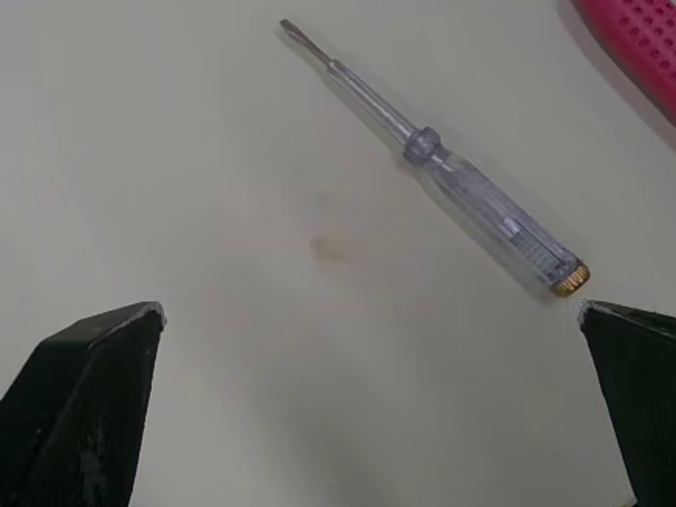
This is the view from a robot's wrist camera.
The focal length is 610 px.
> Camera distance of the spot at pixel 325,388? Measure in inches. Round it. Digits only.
8
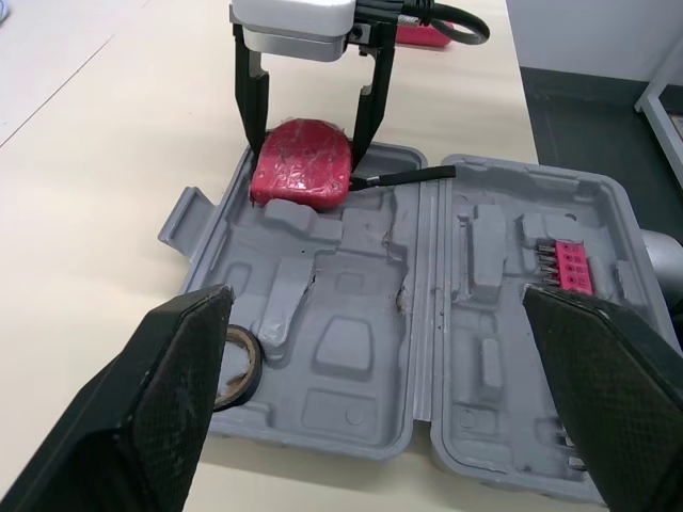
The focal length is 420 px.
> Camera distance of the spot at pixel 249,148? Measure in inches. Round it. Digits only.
11
